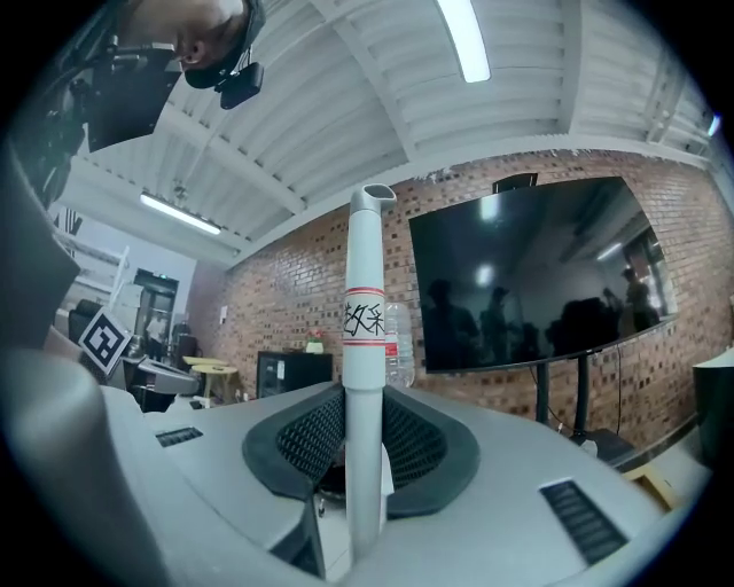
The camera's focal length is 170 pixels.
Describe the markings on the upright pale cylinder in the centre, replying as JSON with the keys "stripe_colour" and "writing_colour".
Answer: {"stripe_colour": "red", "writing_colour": "black"}
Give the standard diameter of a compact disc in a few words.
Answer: 120 millimetres (12 cm)
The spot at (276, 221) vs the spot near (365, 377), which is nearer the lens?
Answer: The spot near (365, 377).
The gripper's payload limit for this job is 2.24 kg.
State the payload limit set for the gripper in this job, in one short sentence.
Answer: The gripper's payload limit for this job is 2.24 kg.
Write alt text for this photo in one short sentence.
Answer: A fisheye view from a gripper shows an upright pale cylinder in a room with a brick wall and a white ceiling.
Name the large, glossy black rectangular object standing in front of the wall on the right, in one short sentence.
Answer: It is a large flat-screen display, such as a television.
